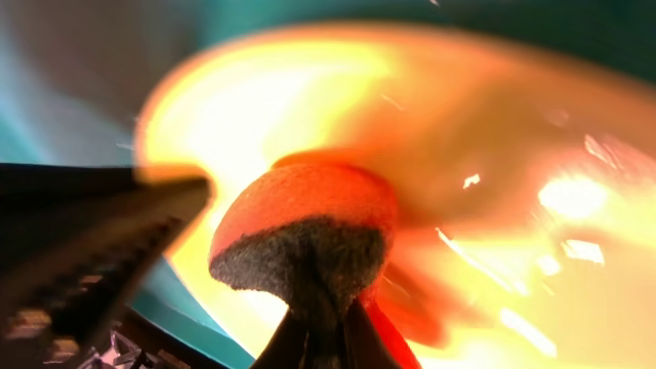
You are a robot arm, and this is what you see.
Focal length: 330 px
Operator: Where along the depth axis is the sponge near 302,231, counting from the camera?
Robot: 79 mm
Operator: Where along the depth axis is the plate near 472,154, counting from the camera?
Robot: 76 mm
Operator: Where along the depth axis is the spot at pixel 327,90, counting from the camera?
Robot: 82 mm
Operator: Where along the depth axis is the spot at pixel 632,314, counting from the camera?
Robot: 78 mm
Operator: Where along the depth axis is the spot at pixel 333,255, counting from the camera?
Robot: 77 mm
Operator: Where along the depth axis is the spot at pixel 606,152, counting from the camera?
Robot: 64 mm
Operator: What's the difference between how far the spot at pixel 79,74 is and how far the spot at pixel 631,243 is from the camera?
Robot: 58 mm
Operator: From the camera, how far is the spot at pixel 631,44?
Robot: 54 mm
